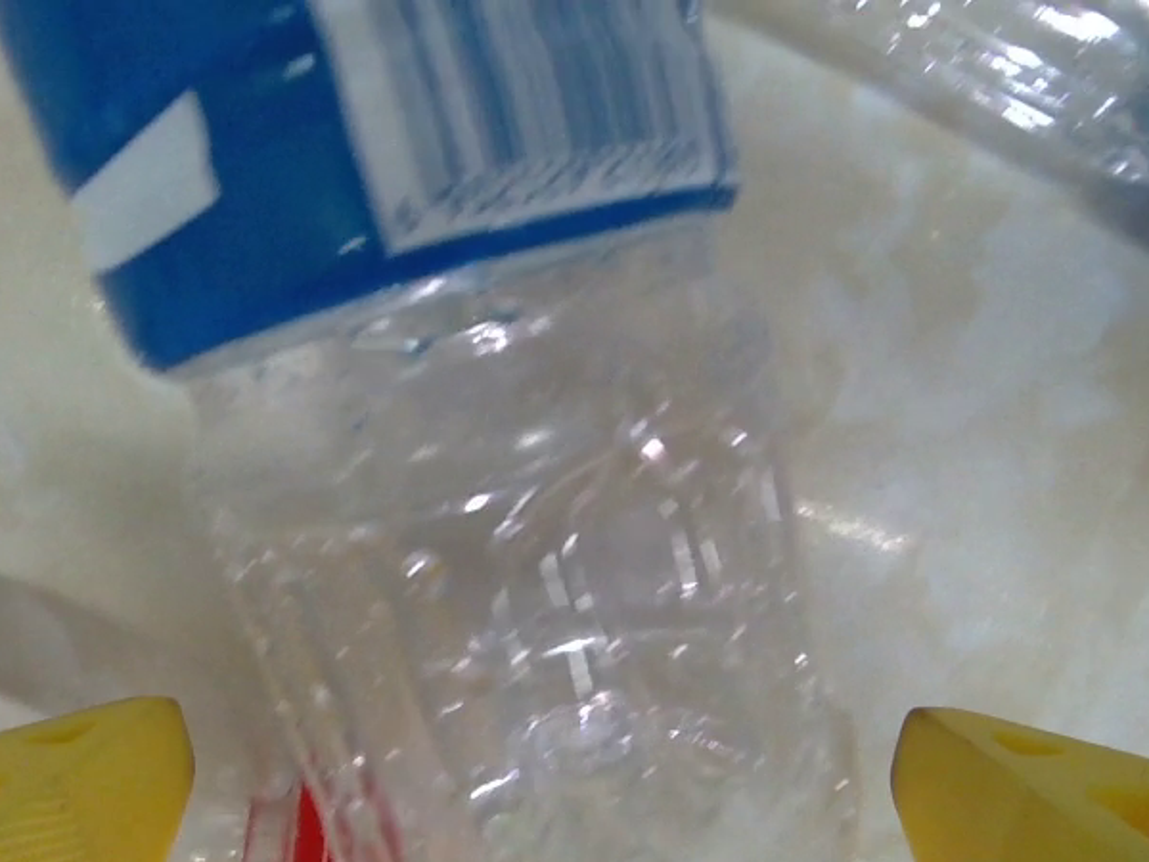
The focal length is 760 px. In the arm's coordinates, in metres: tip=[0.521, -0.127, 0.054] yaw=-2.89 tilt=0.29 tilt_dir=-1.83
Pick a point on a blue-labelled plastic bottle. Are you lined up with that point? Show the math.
Blue-labelled plastic bottle: at (512, 575)
Where the gripper would land: (516, 638)
Offset right in the picture ~ 0.000 m
Offset up in the picture ~ 0.010 m
Picture right, in the arm's axes = (cos(yaw), sin(yaw)) = (cos(-2.89), sin(-2.89)) = (-0.969, -0.249)
Picture up, in the arm's axes = (-sin(yaw), cos(yaw)) = (0.249, -0.969)
Move = offset right * picture right + offset up * picture up = 0.000 * (-0.969, -0.249) + 0.010 * (0.249, -0.969) = (0.002, -0.010) m
Goal = tip + move = (0.521, -0.127) + (0.002, -0.010) = (0.523, -0.137) m
Length of the move = sqrt(0.002**2 + (-0.010)**2) = 0.010 m
Lined up (within 0.02 m)? 0.010 < 0.02, so yes
